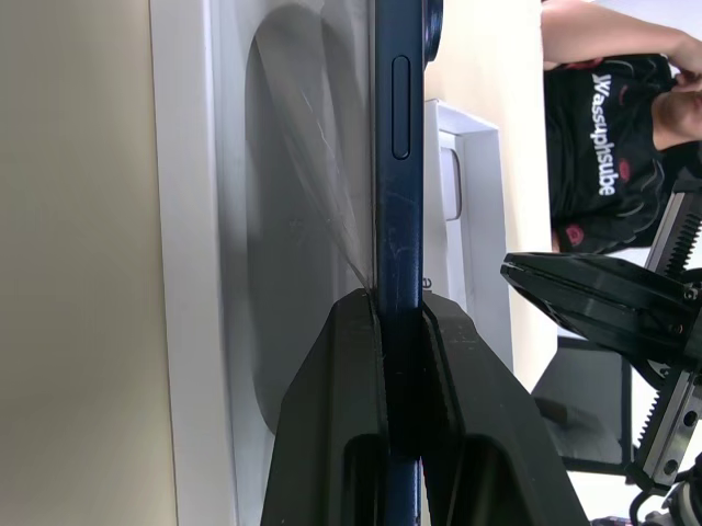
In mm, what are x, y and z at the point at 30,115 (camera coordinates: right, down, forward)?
(-58, -27, 77)

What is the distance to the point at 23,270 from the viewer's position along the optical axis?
7.6 cm

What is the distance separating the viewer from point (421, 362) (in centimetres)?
7.9

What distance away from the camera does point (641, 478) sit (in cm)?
16.4

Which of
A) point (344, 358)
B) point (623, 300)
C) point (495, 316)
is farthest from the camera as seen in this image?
point (495, 316)

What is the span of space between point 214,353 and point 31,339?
34 millimetres

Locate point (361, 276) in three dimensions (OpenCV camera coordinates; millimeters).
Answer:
(2, 3, 103)

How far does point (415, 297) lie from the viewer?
3.22 inches

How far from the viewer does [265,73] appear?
0.11 metres

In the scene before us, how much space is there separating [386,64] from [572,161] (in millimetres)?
1055

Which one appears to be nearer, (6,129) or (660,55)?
(6,129)

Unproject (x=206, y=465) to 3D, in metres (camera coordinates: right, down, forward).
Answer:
(-0.034, 0.047, 0.100)

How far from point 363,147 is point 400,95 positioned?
1.9 centimetres

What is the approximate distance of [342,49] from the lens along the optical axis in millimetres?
102

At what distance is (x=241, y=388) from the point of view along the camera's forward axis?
4.18 inches

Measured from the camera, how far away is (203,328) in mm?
97

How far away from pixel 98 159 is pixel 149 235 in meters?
0.02

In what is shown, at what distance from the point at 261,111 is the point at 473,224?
19.8cm

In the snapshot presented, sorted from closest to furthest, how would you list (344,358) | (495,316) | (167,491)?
(344,358) → (167,491) → (495,316)

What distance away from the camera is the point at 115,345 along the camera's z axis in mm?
90

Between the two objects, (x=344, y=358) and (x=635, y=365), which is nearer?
(x=344, y=358)

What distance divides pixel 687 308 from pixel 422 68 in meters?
0.15

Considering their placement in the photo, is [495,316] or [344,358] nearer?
[344,358]
